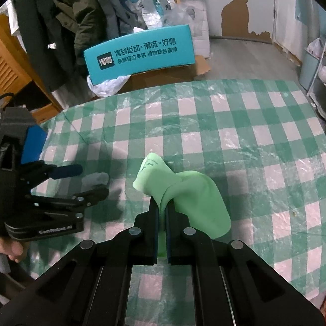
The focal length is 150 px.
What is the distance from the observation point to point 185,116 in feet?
0.827

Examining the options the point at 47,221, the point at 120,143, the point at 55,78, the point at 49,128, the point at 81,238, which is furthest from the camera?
the point at 55,78

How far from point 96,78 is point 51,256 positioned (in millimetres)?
517

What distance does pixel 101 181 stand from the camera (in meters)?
0.233

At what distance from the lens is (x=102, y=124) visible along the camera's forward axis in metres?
0.284

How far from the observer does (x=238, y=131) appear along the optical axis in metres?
0.223

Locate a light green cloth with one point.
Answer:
(192, 198)

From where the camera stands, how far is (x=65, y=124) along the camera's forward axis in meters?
0.299

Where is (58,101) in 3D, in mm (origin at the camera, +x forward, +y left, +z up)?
(650, 559, 331)

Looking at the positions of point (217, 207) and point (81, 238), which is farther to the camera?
point (81, 238)

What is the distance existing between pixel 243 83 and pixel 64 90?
80.7cm

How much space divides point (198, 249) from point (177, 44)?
0.491 meters

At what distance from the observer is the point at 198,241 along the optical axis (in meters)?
0.068

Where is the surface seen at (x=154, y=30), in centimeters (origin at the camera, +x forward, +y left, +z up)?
(32.6, 2.3, 38.6)

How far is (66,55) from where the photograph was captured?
40.0cm

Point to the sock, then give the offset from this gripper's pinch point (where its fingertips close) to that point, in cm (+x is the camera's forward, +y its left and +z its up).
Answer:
(95, 180), offset (10.4, 10.8, 0.7)

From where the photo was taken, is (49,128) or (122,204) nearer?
(122,204)

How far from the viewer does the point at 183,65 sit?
41.1 cm

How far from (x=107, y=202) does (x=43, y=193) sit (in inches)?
6.05
